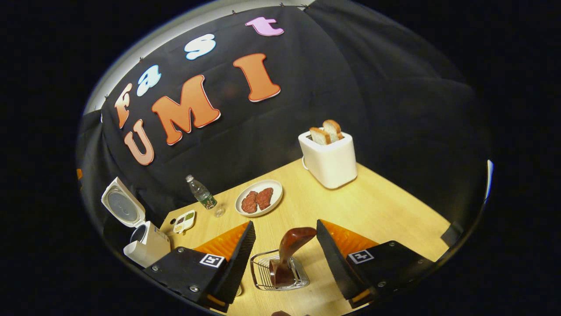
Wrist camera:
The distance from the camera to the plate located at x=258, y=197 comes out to 51 cm.
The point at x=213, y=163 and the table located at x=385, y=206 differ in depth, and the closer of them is the table located at x=385, y=206.
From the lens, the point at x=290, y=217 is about 37 cm away.
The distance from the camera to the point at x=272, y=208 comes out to 43 cm.
